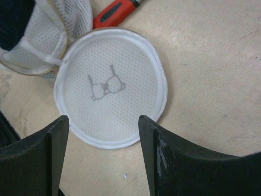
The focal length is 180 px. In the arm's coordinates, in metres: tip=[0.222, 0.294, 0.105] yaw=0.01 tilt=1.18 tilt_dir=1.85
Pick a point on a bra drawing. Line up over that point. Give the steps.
Bra drawing: pixel (107, 87)
Going straight down, the gripper lands at: (145, 124)
Error right in the picture ≈ -0.049 m
Error up in the picture ≈ 0.053 m
Picture right, in the arm's axes = (cos(yaw), sin(yaw)) = (cos(0.01), sin(0.01)) = (1.000, 0.010)
Picture up, in the arm's axes = (-sin(yaw), cos(yaw)) = (-0.010, 1.000)
Move = error right × picture right + error up × picture up = -0.049 × (1.000, 0.010) + 0.053 × (-0.010, 1.000) = (-0.050, 0.053) m
New position = tip + move = (0.222, 0.294) + (-0.050, 0.053) = (0.172, 0.347) m
Distance to move = √((-0.050)² + 0.053²) = 0.073 m
Lined up before the move (within 0.02 m)? 0.073 ≥ 0.02, so no
